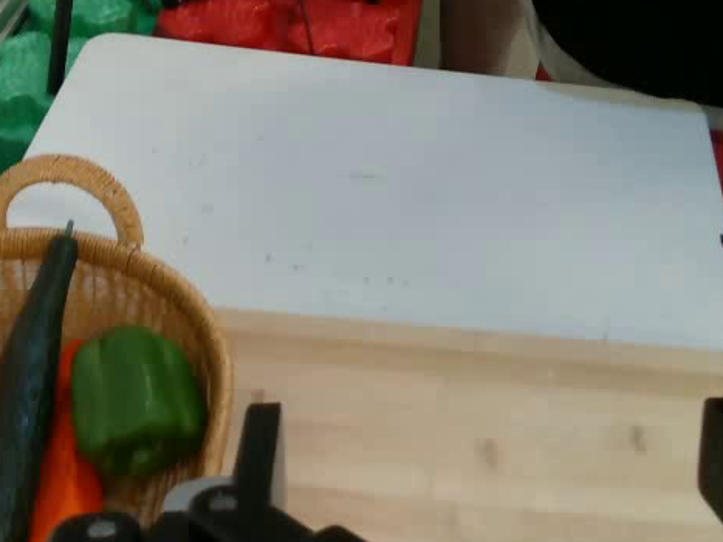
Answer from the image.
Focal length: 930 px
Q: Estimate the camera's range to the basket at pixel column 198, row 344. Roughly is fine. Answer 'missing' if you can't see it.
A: approx. 22 inches
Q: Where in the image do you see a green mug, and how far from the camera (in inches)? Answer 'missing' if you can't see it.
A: missing
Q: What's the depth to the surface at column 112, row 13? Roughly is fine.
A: approx. 52 inches
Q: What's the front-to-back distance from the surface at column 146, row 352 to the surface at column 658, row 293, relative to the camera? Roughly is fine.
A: approx. 7 inches
